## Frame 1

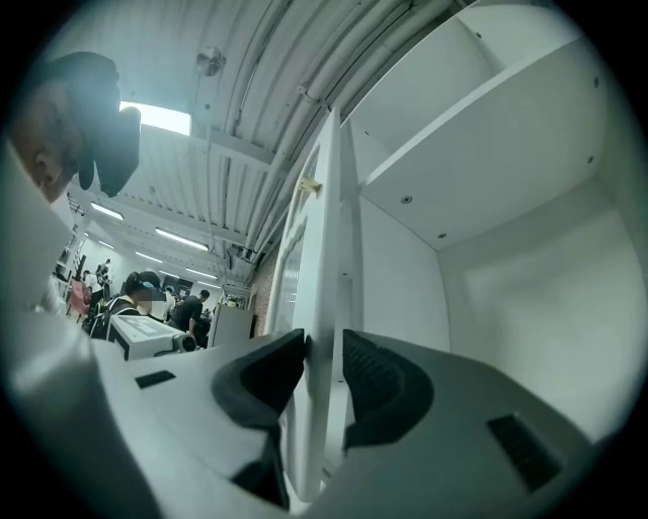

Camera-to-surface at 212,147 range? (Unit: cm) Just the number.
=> 103.0
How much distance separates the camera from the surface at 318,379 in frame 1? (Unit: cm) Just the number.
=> 9.3
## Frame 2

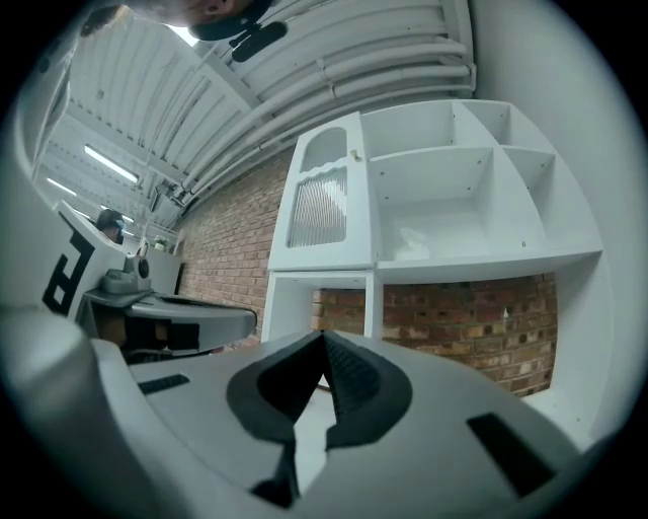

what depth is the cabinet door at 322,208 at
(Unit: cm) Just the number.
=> 41.2
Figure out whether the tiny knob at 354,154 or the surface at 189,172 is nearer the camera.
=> tiny knob at 354,154
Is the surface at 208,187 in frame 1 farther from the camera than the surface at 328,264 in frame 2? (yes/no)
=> Yes.
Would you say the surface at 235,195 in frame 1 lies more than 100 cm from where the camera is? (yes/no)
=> Yes.
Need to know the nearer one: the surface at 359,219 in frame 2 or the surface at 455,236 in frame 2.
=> surface at 359,219 in frame 2
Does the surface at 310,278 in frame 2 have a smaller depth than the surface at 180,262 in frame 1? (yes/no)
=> Yes.
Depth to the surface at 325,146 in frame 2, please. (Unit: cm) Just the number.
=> 50.1
